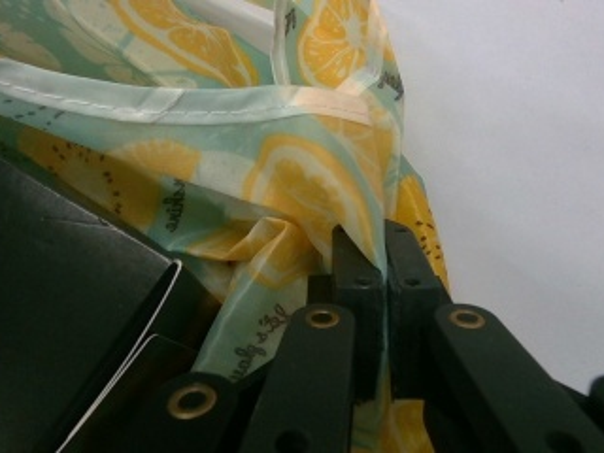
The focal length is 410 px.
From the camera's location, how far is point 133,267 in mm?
87

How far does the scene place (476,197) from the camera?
0.466 feet

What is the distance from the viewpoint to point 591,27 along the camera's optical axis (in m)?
0.17

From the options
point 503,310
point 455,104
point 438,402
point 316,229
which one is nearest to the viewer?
point 438,402

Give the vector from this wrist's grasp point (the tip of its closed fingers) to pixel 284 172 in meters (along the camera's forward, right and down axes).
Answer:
(-0.014, -0.022, -0.019)

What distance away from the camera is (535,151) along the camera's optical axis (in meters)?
0.15

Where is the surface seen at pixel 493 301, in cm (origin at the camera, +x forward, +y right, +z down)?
(12.8, 6.2, 2.4)

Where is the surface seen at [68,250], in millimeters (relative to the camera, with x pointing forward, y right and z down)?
(89, -48, 5)

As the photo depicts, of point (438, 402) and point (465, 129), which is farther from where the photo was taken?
point (465, 129)

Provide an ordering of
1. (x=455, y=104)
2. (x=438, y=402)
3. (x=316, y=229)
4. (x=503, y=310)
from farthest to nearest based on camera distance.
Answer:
(x=455, y=104) → (x=503, y=310) → (x=316, y=229) → (x=438, y=402)

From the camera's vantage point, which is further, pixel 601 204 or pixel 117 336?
pixel 601 204

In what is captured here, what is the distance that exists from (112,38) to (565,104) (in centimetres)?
17.0

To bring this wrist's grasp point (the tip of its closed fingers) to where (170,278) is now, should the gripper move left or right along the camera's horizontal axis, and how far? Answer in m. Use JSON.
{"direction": "left", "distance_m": 0.044}

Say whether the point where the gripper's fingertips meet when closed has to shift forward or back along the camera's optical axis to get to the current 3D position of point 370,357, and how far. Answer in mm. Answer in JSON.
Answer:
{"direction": "back", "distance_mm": 33}

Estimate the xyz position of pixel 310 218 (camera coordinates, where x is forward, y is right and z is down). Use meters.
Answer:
(0.098, 0.002, -0.002)

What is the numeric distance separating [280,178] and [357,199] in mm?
20

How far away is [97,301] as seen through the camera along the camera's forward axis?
0.08m

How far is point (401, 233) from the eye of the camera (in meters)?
0.09

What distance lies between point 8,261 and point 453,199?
12.7 cm

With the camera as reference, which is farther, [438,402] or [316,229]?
[316,229]

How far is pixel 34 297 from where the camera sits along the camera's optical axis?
8.5 cm

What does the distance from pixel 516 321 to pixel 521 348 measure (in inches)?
2.94

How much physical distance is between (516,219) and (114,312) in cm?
12.6

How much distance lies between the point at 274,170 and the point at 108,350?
0.05m

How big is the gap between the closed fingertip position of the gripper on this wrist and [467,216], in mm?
50

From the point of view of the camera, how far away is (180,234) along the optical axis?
0.381 ft

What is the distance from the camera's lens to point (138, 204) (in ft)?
0.38
